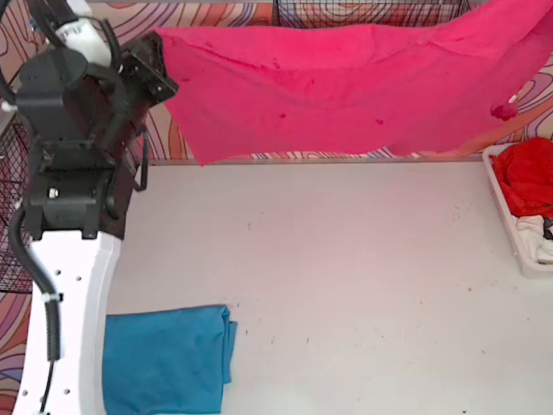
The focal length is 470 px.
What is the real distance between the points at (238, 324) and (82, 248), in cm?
56.3
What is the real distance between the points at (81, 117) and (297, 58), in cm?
34.5
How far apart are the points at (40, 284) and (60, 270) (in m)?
0.020
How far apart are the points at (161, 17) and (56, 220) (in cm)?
69.9
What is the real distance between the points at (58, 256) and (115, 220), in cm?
6.0
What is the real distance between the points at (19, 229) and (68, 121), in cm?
10.9
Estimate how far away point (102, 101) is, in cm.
45.0
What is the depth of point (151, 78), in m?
0.523
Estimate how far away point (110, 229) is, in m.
0.444
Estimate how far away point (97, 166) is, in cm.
45.9
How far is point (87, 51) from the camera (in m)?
0.509
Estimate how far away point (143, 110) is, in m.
0.544
